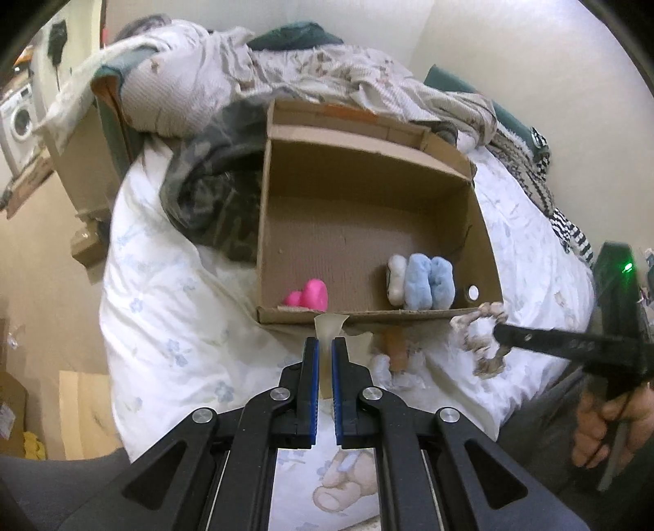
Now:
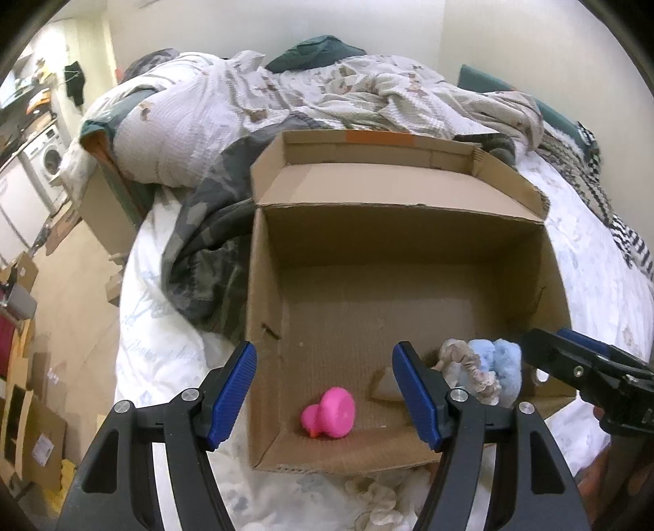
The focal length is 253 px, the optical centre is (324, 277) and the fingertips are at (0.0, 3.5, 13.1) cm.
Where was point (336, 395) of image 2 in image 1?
[317, 284]
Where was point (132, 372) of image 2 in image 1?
[123, 284]
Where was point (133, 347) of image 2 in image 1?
[125, 262]
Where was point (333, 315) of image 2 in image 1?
[307, 233]
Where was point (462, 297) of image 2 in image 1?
[406, 232]
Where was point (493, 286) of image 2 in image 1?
[431, 230]
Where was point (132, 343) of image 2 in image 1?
[125, 259]
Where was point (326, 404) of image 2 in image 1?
[310, 288]
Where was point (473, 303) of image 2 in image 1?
[415, 238]
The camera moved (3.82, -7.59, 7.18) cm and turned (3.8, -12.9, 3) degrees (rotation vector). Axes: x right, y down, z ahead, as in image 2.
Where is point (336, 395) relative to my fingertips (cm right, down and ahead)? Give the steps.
Match in image 1: (317, 284)
Lens distortion: too large to triangulate
Depth by eye ≈ 19.2 cm
Right of the camera ≈ 1.0 cm
Down from the camera ≈ 9.7 cm
Offset = (right, down, depth) - fingertips = (1.0, 9.7, 19.2) - (0.0, 3.5, 13.1) = (1.0, 6.2, 6.1) cm
Is that point where the fingertips would close? no
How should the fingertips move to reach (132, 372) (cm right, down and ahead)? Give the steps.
Match in image 1: (123, 284)
Lens distortion: too large to triangulate
Depth by eye ≈ 22.0 cm
Right of the camera ≈ -22.9 cm
Down from the camera ≈ 11.3 cm
Offset = (right, down, depth) - fingertips = (-22.9, 11.3, 22.0) - (0.0, 3.5, 13.1) = (-22.9, 7.8, 8.9) cm
Is that point where the fingertips would close? no
